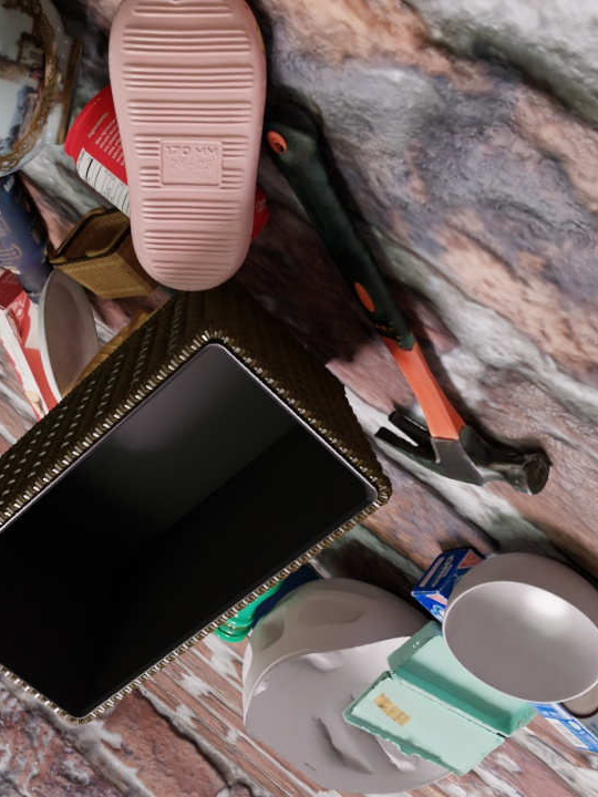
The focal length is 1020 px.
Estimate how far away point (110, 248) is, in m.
0.85
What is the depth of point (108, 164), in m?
0.69
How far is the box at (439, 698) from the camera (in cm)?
101.4
